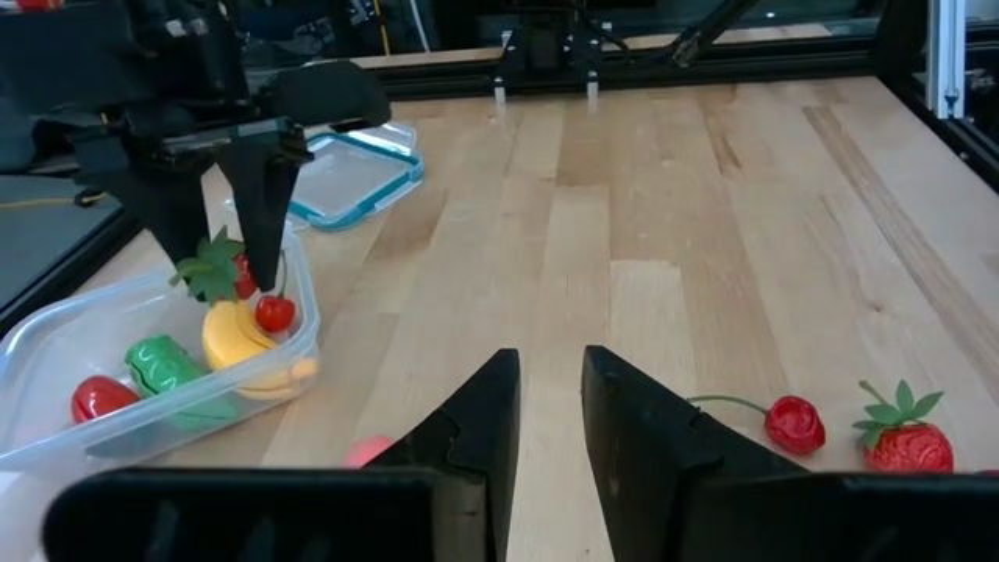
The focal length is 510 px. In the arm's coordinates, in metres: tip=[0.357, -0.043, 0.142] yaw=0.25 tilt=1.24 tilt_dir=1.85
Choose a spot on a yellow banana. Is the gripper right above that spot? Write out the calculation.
Yellow banana: pixel (242, 344)
Where the gripper would land: below the image
Gap right in the image ≈ -0.174 m
Gap up in the image ≈ 0.134 m
Image right, in the arm's axes = (cos(yaw), sin(yaw)) = (cos(0.25), sin(0.25)) = (0.969, 0.247)
Image up, in the arm's axes = (-sin(yaw), cos(yaw)) = (-0.247, 0.969)
Move = gap right * image right + gap up * image up = -0.174 * (0.969, 0.247) + 0.134 * (-0.247, 0.969) = (-0.202, 0.087) m
Target = tip + move = (0.357, -0.043) + (-0.202, 0.087) = (0.155, 0.044) m
Length of the move = sqrt((-0.202)^2 + 0.087^2) = 0.220 m
Lined up (within 0.02 m)? 0.220 >= 0.02, so no
